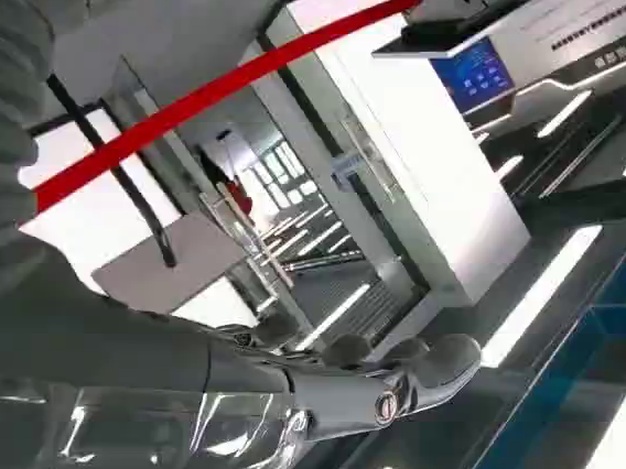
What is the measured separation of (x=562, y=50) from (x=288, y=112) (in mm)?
4317

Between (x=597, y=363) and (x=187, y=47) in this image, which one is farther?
(x=187, y=47)

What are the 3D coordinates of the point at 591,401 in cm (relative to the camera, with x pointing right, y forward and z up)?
(124.4, 201.2, -74.8)

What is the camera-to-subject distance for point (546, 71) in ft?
20.505

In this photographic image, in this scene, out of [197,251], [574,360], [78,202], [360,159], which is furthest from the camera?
[360,159]

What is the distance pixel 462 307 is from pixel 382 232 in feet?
2.834

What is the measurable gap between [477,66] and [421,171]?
4187 mm

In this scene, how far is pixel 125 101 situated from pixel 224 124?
127.9 centimetres

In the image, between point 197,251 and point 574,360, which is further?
point 574,360

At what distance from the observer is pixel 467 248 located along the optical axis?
343.4 centimetres

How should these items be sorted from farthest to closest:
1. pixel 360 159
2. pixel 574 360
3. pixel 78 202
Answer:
pixel 360 159
pixel 78 202
pixel 574 360

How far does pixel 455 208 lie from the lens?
3.408m

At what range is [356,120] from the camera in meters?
3.303

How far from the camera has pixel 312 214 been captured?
4546 millimetres

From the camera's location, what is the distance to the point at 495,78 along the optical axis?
6710 mm

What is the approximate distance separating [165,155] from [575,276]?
2.748m

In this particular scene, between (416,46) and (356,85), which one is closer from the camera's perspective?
(416,46)

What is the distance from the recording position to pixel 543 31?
5.998m

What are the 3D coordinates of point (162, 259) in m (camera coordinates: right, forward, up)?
(-0.351, 1.162, -0.058)

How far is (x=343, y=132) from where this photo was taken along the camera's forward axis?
11.409 feet

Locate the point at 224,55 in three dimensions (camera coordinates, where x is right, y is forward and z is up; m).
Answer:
(-0.653, 3.616, 1.340)

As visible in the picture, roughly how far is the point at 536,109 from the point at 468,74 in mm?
1142

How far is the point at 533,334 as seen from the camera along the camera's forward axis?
8.769 feet
